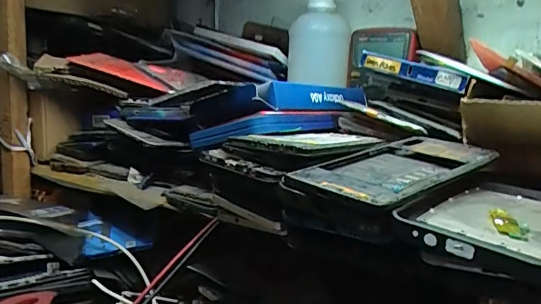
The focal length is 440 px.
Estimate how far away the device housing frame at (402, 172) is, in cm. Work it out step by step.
Edges: (283, 180), (497, 153)
Actual size ≈ 14.6 cm
Size in the image = √((497 - 283)² + (180 - 153)²) = 216 px
Depth = focal length · actual size / size in the image = 440 · 14.6 / 216 = 29.7 cm
